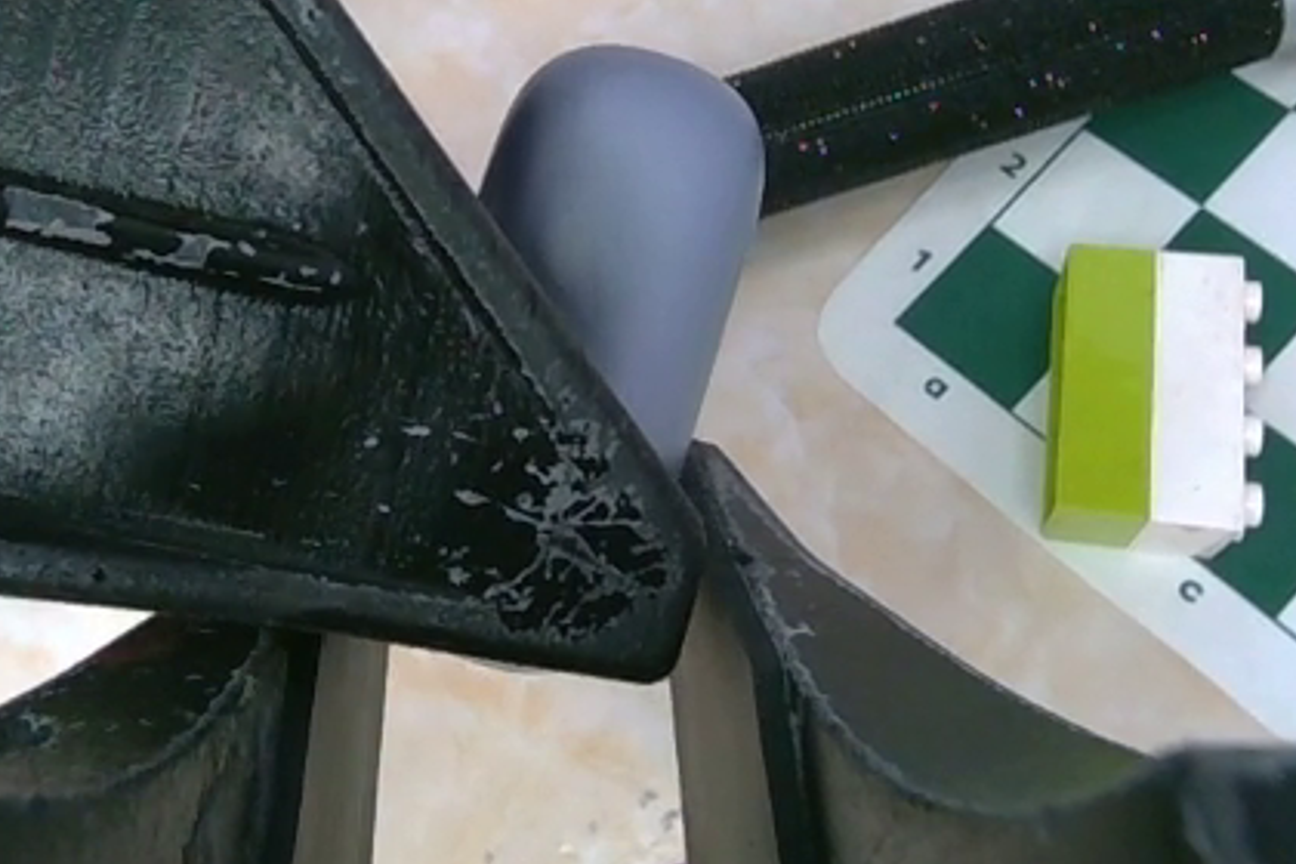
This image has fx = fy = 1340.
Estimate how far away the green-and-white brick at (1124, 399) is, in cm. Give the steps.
Actual span ≈ 4.2 cm
Endpoints: (1051, 397), (1249, 404)
Span in pixels = sqrt((1249 - 1051)^2 + (404 - 397)^2) = 198 px
Depth = focal length * actual span / span in pixels = 1340 * 4.2 / 198 = 28.4 cm
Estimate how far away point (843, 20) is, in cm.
38.6
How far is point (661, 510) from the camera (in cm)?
9.4
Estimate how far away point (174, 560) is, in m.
0.088
